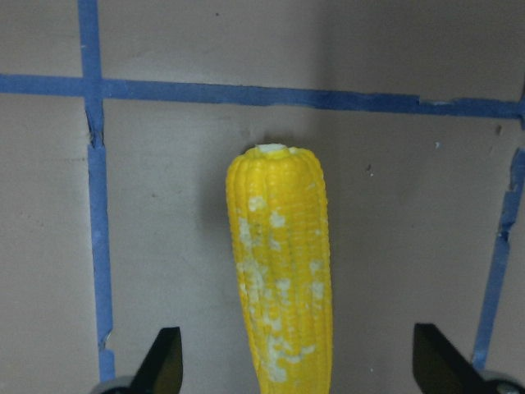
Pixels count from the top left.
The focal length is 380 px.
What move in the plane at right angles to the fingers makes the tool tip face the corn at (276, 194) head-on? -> 0.3 inches left, 2.3 inches up.
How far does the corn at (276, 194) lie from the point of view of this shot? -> Approx. 6.7 inches.
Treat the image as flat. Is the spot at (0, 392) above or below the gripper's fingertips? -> Below.
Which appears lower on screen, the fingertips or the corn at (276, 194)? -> The fingertips.
